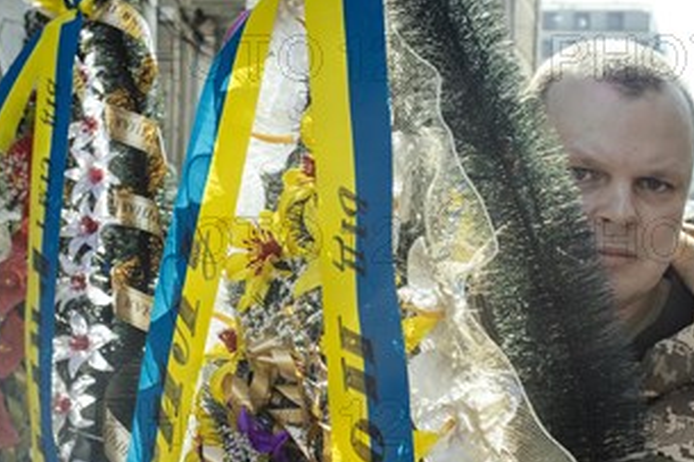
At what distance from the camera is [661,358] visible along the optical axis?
1935 mm

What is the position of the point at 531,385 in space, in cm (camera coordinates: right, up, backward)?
(23, -19, -156)

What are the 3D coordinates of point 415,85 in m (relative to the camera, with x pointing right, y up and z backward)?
(0.09, 0.19, -1.69)

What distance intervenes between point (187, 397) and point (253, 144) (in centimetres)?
40

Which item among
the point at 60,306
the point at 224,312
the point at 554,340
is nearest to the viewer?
the point at 554,340

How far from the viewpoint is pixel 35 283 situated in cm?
317

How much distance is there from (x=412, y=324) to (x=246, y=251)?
13.5 inches

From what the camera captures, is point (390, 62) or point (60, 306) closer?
point (390, 62)

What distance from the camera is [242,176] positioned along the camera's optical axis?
1.92m

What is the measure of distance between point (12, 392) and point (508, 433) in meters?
2.10

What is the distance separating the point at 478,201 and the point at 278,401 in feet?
1.31

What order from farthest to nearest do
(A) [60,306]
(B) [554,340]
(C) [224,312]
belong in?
(A) [60,306]
(C) [224,312]
(B) [554,340]

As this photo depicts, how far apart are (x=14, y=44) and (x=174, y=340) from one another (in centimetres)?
1055

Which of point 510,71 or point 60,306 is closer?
point 510,71

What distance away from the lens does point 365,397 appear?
1559mm

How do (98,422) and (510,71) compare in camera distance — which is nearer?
(510,71)

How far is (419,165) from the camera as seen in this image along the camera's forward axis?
5.50ft

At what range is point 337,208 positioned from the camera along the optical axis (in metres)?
1.66

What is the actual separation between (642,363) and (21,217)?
6.39ft

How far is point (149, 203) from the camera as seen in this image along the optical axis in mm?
3434

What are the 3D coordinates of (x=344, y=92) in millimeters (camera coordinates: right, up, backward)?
(-3, 185, -1709)

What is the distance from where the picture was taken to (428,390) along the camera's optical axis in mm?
1602

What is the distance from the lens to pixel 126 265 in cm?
338
